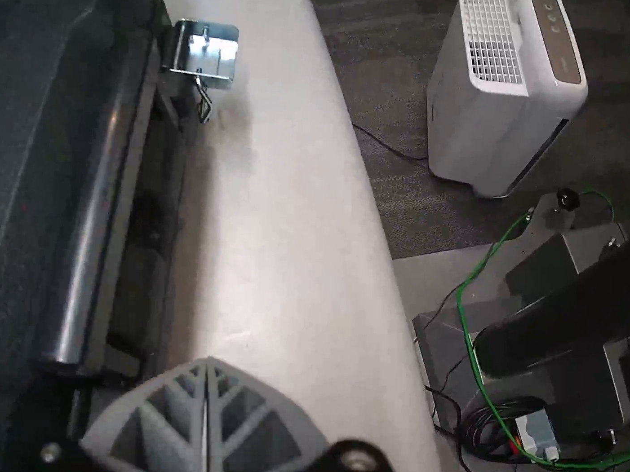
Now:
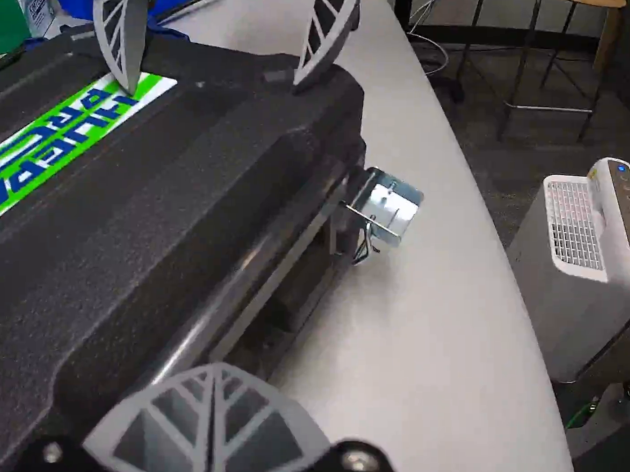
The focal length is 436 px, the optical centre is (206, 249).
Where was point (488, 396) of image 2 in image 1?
[313, 246]
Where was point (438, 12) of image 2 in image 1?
out of view
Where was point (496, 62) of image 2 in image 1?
out of view
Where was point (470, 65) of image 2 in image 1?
out of view
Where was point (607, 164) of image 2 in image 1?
out of view
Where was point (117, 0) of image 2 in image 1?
out of view
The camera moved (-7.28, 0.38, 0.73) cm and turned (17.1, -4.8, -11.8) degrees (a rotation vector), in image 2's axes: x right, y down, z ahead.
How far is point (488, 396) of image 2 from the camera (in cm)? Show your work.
Match in image 1: (313, 246)
Lens distortion: too large to triangulate
Depth ≈ 20.1 cm
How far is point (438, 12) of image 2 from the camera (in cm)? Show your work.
Match in image 1: out of view, so can't triangulate
Depth ≈ 205.9 cm
